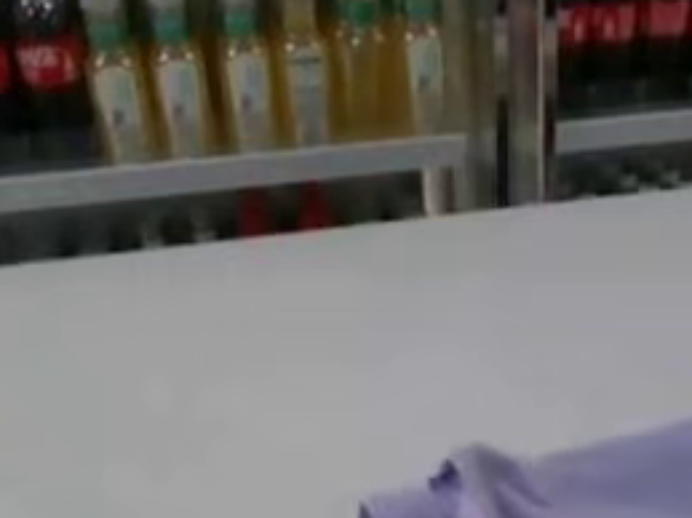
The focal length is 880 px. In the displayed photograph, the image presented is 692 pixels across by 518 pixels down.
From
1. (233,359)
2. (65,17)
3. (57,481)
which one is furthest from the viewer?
(65,17)

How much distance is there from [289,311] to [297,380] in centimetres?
7.6

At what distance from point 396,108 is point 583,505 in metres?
0.877

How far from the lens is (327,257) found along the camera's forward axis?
0.542 m

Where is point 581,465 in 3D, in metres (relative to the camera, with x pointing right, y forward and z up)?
(0.083, 0.299, -0.073)

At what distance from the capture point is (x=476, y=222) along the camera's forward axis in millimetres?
581

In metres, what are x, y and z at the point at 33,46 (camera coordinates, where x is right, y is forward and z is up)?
(-0.336, 1.027, 0.228)

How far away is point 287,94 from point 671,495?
0.870 metres

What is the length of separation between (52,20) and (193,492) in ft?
2.665

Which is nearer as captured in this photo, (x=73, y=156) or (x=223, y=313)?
(x=223, y=313)

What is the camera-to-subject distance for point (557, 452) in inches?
13.30

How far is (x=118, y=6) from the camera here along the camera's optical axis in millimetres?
1046

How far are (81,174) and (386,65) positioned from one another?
1.246ft

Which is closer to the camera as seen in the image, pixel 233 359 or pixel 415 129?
pixel 233 359

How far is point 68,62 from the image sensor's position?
3.413 ft

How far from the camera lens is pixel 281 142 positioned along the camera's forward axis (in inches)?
43.75

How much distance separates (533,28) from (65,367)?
2.321ft

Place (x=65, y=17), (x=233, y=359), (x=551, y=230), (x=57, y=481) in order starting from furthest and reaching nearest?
(x=65, y=17)
(x=551, y=230)
(x=233, y=359)
(x=57, y=481)

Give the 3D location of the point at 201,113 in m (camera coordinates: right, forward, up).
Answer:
(-0.164, 1.076, 0.167)

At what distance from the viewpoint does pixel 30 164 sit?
1.069m

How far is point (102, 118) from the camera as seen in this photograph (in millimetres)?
1070

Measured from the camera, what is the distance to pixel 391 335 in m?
0.443
